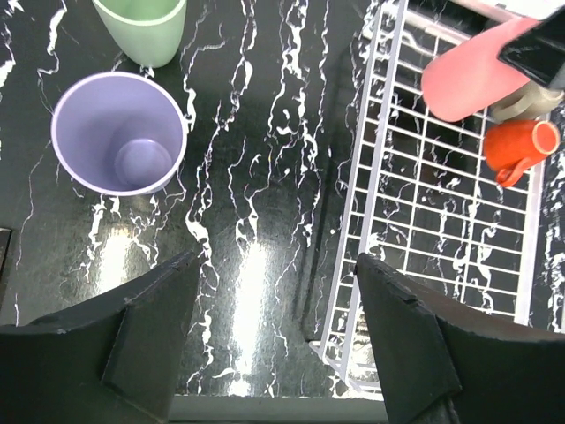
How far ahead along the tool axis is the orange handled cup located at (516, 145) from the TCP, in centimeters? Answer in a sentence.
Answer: In the pointing direction, the distance still to close between the jaws and the orange handled cup located at (516, 145) is 23.2 cm.
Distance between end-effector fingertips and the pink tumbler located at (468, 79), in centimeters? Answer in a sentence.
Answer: The pink tumbler located at (468, 79) is located 31.8 cm from the end effector's fingertips.
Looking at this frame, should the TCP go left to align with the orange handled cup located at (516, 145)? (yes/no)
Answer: no
